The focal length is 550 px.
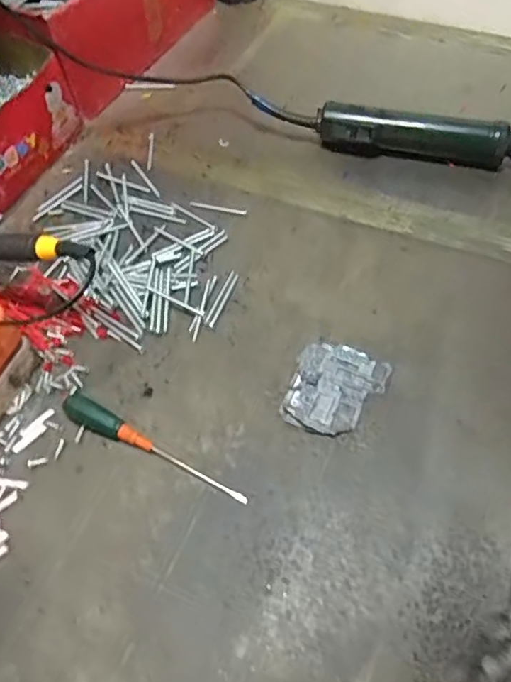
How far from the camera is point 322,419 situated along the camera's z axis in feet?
1.299

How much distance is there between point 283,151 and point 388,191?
0.411ft

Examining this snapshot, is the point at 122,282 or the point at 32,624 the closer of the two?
the point at 32,624

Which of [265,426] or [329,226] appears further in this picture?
[329,226]

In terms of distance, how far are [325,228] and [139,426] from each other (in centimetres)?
24.1

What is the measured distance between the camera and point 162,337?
0.446 metres

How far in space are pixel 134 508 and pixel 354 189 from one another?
0.346 meters

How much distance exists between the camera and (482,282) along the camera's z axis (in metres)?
0.446

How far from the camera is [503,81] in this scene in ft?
2.024

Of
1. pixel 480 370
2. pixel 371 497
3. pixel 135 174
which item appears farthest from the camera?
pixel 135 174

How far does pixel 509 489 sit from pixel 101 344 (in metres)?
0.318

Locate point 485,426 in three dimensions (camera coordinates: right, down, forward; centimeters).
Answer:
(16.4, 6.1, 38.1)

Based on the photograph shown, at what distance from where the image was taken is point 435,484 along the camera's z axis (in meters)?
0.365

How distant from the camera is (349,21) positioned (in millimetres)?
668

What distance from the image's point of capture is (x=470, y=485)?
0.360 m

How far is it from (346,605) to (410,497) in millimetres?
79

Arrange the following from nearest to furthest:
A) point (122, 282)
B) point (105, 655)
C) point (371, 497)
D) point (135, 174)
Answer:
point (105, 655) → point (371, 497) → point (122, 282) → point (135, 174)

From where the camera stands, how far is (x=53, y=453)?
1.313 ft

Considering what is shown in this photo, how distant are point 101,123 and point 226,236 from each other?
22.9 centimetres

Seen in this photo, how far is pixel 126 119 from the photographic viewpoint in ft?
1.992

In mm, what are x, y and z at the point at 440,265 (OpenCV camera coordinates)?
(160, -66, 459)

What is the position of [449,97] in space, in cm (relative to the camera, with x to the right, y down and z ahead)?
(24.1, -30.2, 65.1)
